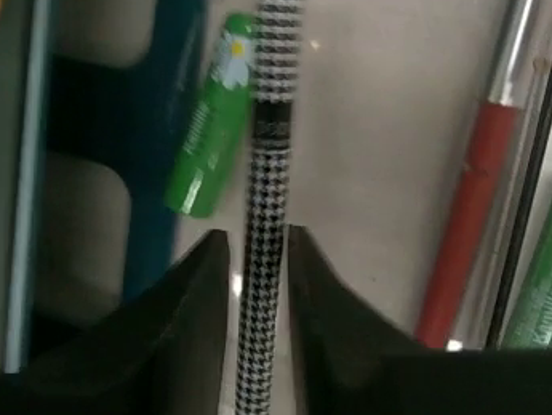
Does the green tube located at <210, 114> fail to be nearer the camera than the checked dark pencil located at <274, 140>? yes
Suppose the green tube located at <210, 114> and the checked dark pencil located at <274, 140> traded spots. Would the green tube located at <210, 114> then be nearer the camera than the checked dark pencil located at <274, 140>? yes
